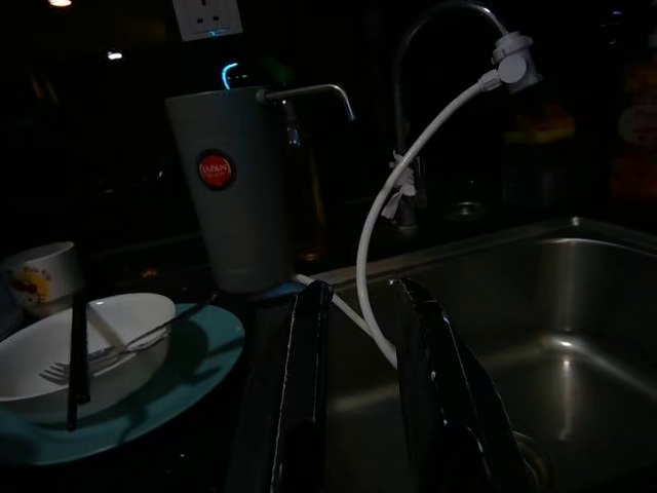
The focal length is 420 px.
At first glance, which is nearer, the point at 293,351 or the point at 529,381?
the point at 293,351

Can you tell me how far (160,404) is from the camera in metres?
0.331

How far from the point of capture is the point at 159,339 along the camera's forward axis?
0.342m

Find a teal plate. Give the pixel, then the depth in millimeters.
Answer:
(195,370), 368 millimeters

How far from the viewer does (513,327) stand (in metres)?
0.646

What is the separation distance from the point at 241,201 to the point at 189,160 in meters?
0.074

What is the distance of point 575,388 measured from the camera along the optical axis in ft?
1.919

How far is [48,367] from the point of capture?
15.13 inches

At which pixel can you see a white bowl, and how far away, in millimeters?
(39, 347), 388 millimeters

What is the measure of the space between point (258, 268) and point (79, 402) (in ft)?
0.864

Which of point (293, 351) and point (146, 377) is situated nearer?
point (293, 351)

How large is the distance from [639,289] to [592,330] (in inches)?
3.84

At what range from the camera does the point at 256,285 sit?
0.520 metres

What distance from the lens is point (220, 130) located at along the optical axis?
451 mm

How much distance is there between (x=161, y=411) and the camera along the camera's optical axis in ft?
1.050

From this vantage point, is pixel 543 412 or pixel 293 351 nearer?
pixel 293 351

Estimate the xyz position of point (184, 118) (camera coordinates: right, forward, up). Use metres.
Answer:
(-0.158, 0.452, 0.133)

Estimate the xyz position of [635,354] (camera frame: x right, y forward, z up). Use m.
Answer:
(0.413, 0.558, -0.153)

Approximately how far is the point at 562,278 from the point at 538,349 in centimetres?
11.8
